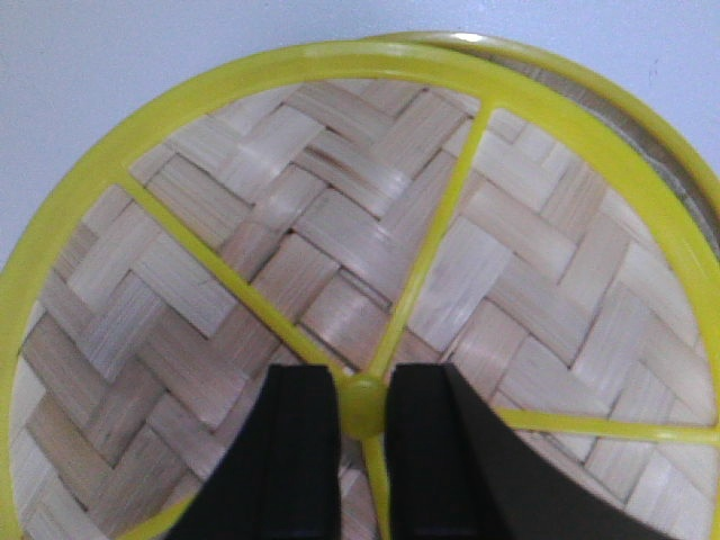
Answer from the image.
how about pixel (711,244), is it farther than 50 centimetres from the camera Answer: no
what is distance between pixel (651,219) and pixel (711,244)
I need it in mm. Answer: Somewhere around 59 millimetres.
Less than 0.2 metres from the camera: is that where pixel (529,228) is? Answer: yes
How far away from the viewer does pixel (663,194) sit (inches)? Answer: Its depth is about 6.1 inches.
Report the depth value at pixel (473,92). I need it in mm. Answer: About 156 millimetres.
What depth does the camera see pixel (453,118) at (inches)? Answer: 6.0 inches.
